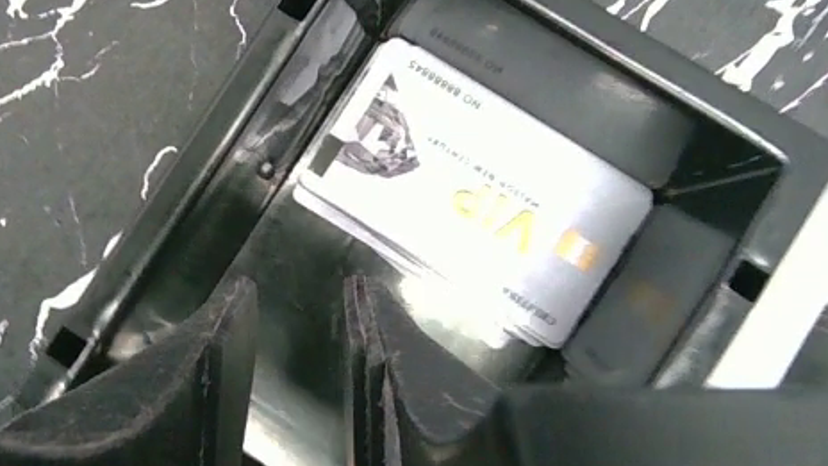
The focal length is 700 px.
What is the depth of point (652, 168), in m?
0.193
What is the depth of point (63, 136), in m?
0.234
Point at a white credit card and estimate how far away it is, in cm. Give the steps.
Location: (439, 175)
Opposite edges: (336, 111), (604, 278)
Size in pixels = sqrt((604 - 336)^2 + (278 - 111)^2) = 316 px
Real size: about 9.3 cm
Depth = focal length * real size / size in pixels = 700 * 9.3 / 316 = 20.6 cm
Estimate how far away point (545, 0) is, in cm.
15.2
